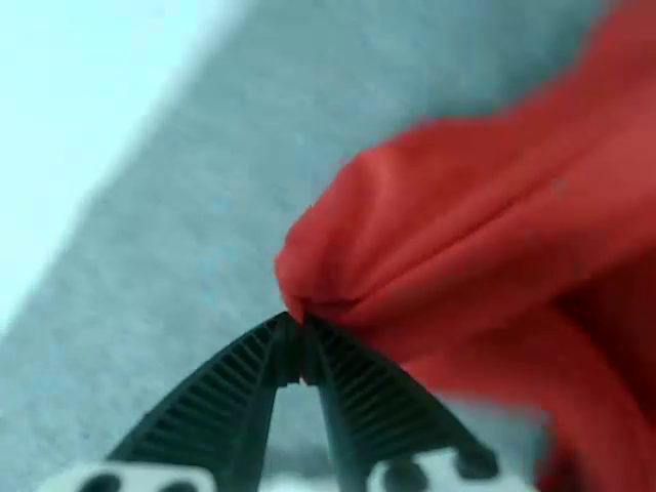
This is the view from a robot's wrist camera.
distance camera to the point at (x=507, y=26) (centimetres): 20.5
depth of the point at (x=14, y=449) (centimetres): 34.4
the point at (x=599, y=29) distance to camera (centimetres): 18.3
the point at (x=179, y=218) depth value (centimetres): 29.1
